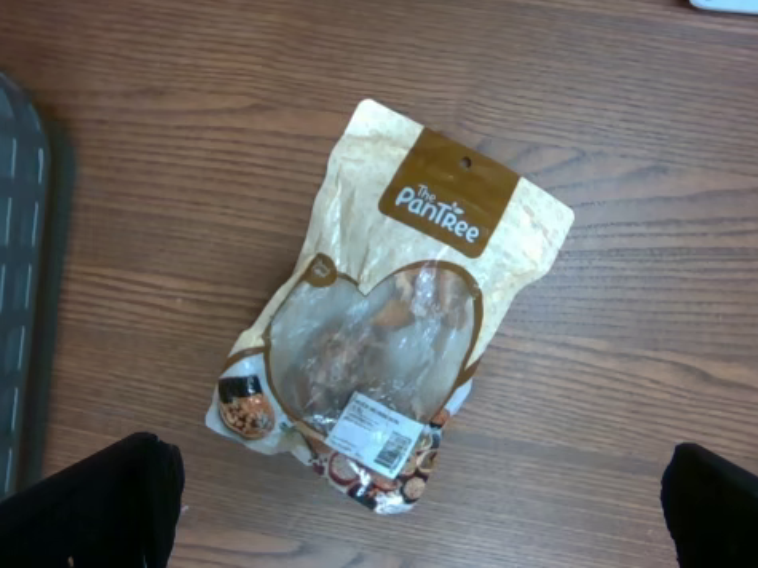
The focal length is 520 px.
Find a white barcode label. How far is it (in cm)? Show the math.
Position in the image: (374, 434)
Edge pixels: (340, 417), (409, 453)
Size in the image = sqrt((409 - 340)**2 + (453 - 417)**2) = 78 px
Physical size ~ 4.8 cm
Distance = focal length * physical size / size in the image = 520 * 4.8 / 78 = 32.0 cm
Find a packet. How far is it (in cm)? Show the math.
Position in the image: (438, 232)
Edge pixels: (311, 465), (471, 151)
Size in the image = sqrt((471 - 311)**2 + (465 - 151)**2) = 352 px
Physical size ~ 21.7 cm
Distance = focal length * physical size / size in the image = 520 * 21.7 / 352 = 32.1 cm
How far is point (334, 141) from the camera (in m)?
0.339
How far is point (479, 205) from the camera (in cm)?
31.4
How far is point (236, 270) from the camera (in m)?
0.343
